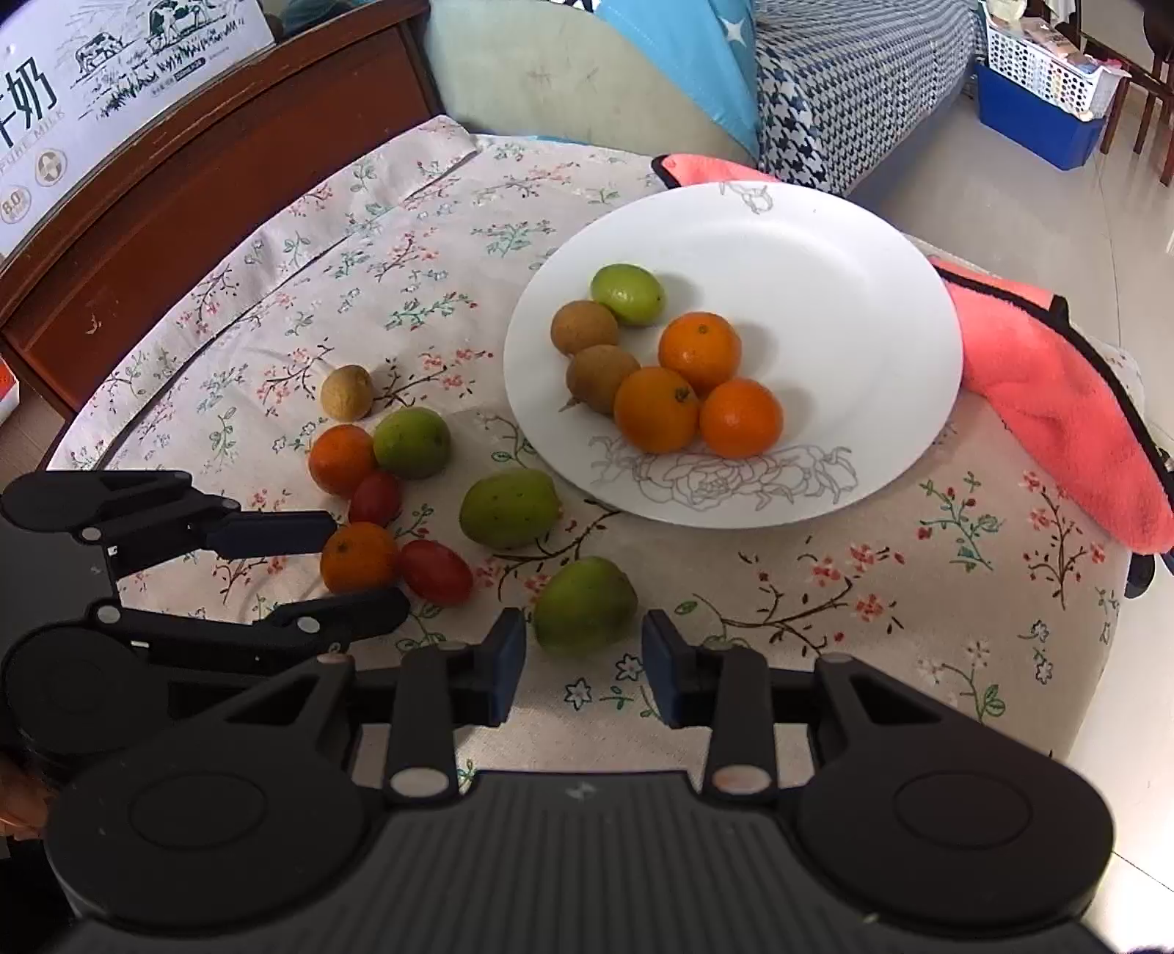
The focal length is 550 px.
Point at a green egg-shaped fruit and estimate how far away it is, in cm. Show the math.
Location: (584, 606)
Endpoints: (562, 567), (602, 648)
Size in pixels = √((602 - 562)² + (648 - 567)²) = 90 px
Real size ≈ 2.8 cm
Distance = focal length × real size / size in pixels = 550 × 2.8 / 90 = 17.1 cm
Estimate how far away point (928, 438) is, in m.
0.166
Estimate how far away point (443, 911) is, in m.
0.037
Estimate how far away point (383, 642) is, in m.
0.191
